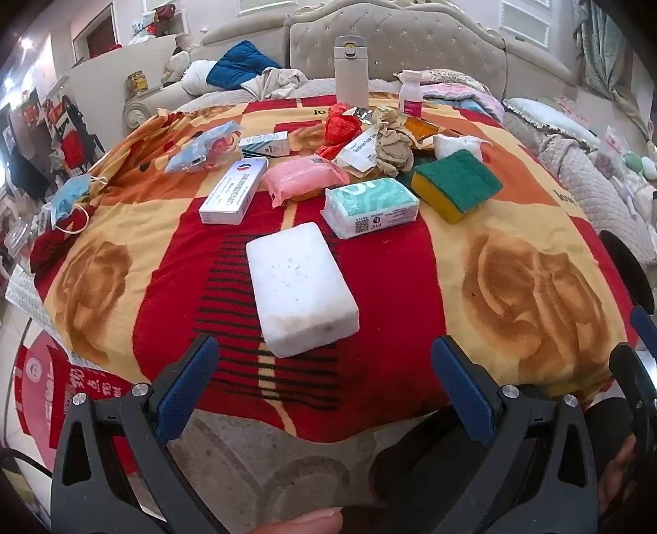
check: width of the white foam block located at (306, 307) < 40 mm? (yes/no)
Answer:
no
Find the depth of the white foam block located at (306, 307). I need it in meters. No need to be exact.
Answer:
0.14 m
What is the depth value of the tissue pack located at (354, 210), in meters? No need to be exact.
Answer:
0.21 m
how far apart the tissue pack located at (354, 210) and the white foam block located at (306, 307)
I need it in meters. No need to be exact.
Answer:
0.10 m
